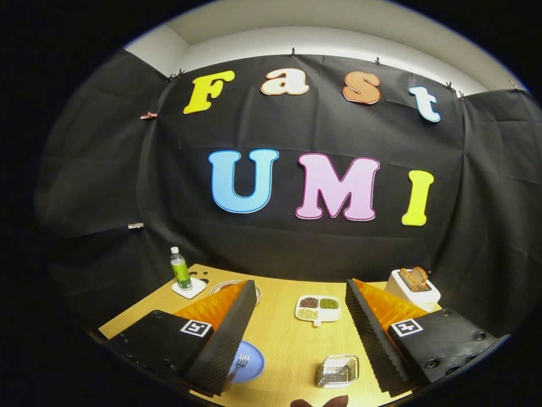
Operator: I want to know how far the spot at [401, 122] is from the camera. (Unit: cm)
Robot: roughly 60.2 cm
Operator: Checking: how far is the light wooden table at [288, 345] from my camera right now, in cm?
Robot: roughly 36.0 cm
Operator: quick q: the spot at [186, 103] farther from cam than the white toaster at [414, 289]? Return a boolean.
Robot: true
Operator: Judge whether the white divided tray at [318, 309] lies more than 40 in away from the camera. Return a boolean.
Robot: false
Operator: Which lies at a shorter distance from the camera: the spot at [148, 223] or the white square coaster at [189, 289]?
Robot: the white square coaster at [189, 289]
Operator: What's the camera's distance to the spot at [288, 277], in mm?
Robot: roughly 815 mm
